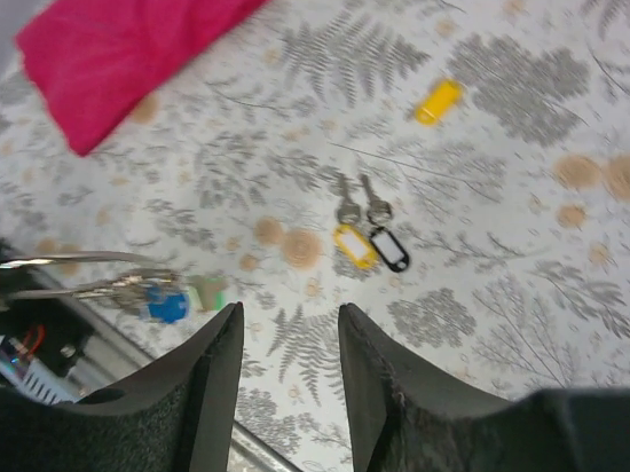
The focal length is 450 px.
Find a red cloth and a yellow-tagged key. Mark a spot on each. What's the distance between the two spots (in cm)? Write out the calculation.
Red cloth: pixel (115, 36), depth ≈ 52.0 cm
Yellow-tagged key: pixel (354, 245), depth ≈ 42.5 cm
Offset in the image plane ≈ 36.4 cm
Depth offset = 52.0 - 42.5 = 9.5 cm
Straight-line distance = √(offset in the image plane² + depth offset²) = √(36.4² + 9.5²) = 37.6 cm
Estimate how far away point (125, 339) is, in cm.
49.7
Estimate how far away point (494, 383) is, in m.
0.377
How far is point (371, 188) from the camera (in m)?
0.430
